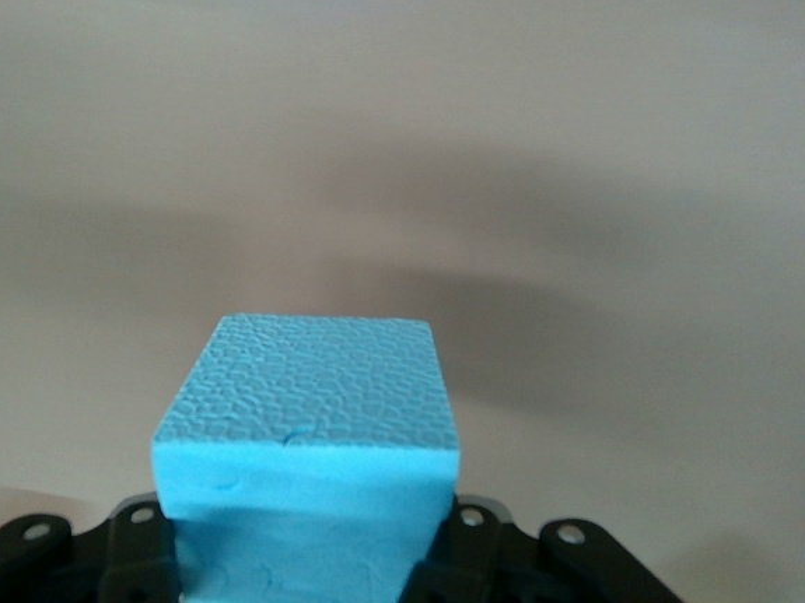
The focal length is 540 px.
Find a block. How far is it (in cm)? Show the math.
Location: (305, 449)
Edge pixels: (153, 458), (458, 458)
Size in the image = 458 - 153 = 305 px
True size ≈ 5.6 cm
Distance = focal length × true size / size in the image = 540 × 5.6 / 305 = 9.9 cm
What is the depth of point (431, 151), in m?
0.274
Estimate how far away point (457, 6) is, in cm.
24.9
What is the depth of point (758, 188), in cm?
27.5
